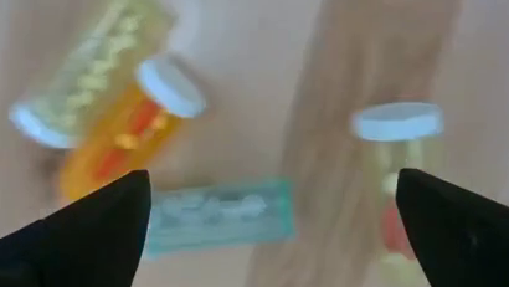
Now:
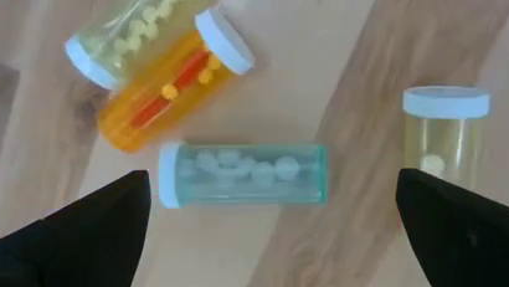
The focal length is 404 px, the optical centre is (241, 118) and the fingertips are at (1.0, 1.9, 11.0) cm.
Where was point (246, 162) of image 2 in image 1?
[211, 204]
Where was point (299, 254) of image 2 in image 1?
out of view
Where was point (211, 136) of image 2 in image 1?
[176, 179]
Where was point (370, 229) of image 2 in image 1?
[346, 254]
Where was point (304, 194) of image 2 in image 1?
[273, 230]
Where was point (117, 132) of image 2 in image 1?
[80, 186]
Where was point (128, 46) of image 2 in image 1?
[80, 101]
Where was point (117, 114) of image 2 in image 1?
[78, 169]
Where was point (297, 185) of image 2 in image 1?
[264, 222]
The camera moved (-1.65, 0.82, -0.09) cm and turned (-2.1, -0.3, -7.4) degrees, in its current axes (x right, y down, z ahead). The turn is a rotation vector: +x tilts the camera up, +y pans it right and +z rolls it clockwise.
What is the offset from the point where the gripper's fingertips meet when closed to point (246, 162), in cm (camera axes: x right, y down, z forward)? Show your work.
Match in image 1: (211, 204)
Lens distortion: small
With the camera's turn undone = (211, 204) rotated by (2.1, 0.3, 7.4) degrees = (204, 184)
Shift in x = 204 - 246 = -42 px
Pixels from centre = 204 - 241 = -37 px
Depth = (focal length × move right - pixels from centre × move ahead) / shift = (404 × (-1.65) - (-37) × (-0.09)) / (-42) = (-666.6 - 3.33) / (-42) = -669.93 / (-42) = 16.0 cm
Right of the camera = (x - centre x) × depth / focal length = (246 - 241) × 16.0 / 404 = 0.2 cm
Down from the camera = (y - centre y) × depth / focal length = (162 - 118) × 16.0 / 404 = 1.7 cm
Offset = (right, down, depth) - fingertips = (0.2, 1.7, 16.0) - (1.0, 1.9, 11.0) = (-0.8, -0.2, 5.0) cm
If I closed now, would that point be between the fingertips? no
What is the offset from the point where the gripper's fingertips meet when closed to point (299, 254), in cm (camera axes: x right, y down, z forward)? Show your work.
Match in image 1: out of view, so can't triangulate
Estimated depth ≈ 17.3 cm
Right of the camera = (x - centre x) × depth / focal length = (299 - 241) × 17.3 / 404 = 2.5 cm
Down from the camera = (y - centre y) × depth / focal length = (254 - 118) × 17.3 / 404 = 5.8 cm
Offset = (right, down, depth) - fingertips = (2.5, 5.8, 17.3) - (1.0, 1.9, 11.0) = (1.5, 3.9, 6.3) cm
If I closed now, would that point be between the fingertips? no
